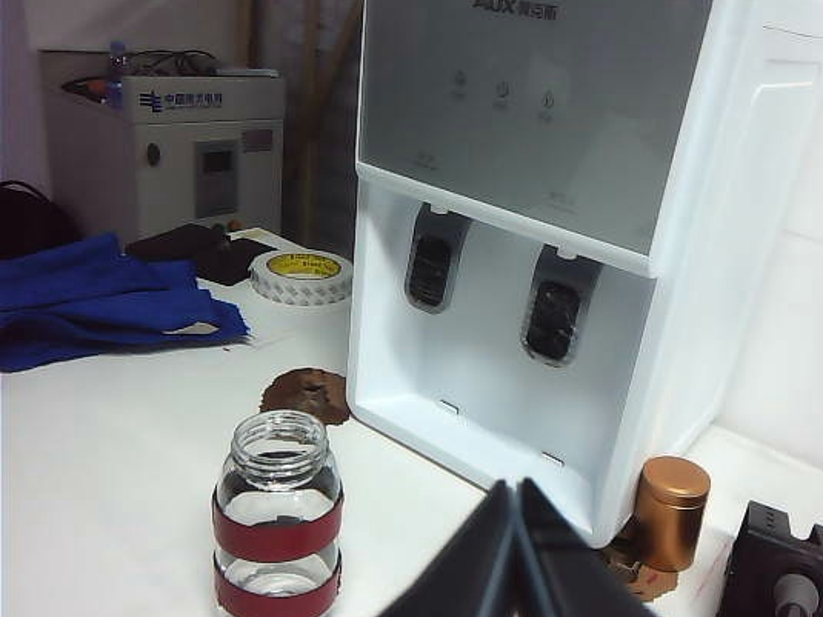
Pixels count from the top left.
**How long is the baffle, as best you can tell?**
End to end, the baffle spans about 5 cm.

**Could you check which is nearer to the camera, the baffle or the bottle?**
From the camera's viewpoint, the closer of the baffle and the bottle is the bottle.

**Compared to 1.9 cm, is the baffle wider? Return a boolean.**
true

